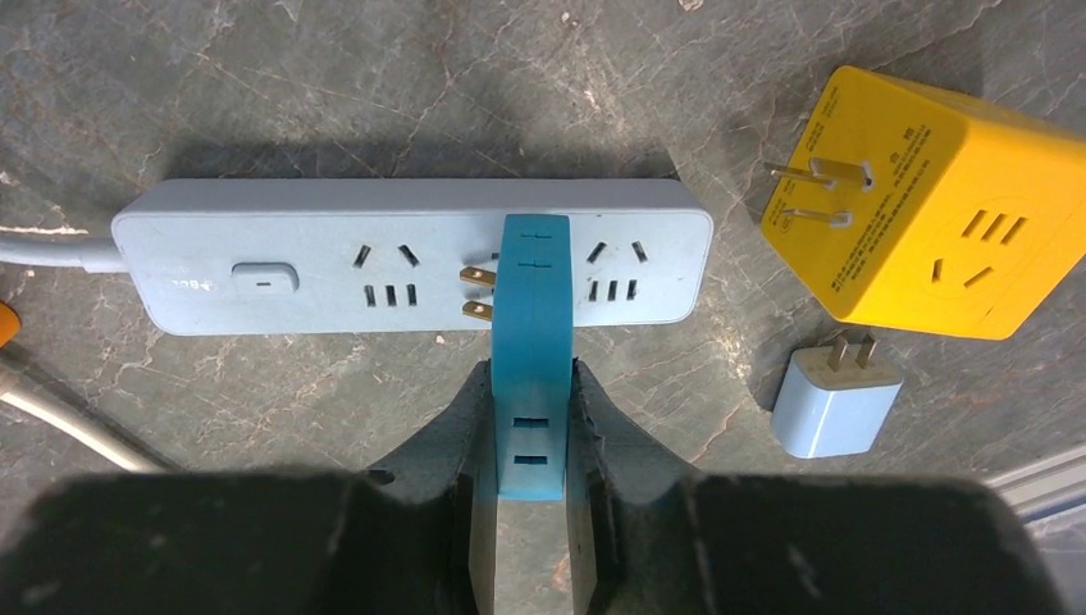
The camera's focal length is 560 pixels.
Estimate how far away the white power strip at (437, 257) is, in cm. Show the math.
Real span ≈ 17.1 cm
Edges: (123, 257), (706, 257)
Apparent span = 706 - 123 = 583 px
Depth = focal length * real span / apparent span = 560 * 17.1 / 583 = 16.4 cm
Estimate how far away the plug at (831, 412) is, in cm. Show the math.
Real span ≈ 4.8 cm
Edges: (816, 457), (852, 352)
Apparent span = sqrt((852 - 816)^2 + (457 - 352)^2) = 111 px
Depth = focal length * real span / apparent span = 560 * 4.8 / 111 = 24.2 cm
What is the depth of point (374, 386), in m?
0.230
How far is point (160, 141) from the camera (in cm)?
16.4
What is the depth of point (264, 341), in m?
0.211
